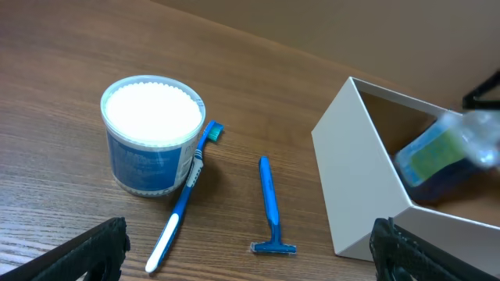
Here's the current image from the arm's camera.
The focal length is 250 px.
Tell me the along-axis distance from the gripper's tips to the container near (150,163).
9.8 centimetres
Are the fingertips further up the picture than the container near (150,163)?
no
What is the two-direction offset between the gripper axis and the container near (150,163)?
left: 7.7 centimetres; down: 3.0 centimetres
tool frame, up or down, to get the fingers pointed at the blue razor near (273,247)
down
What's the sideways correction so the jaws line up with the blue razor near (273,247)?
right: 2.2 centimetres
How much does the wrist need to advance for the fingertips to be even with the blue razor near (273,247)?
9.6 centimetres
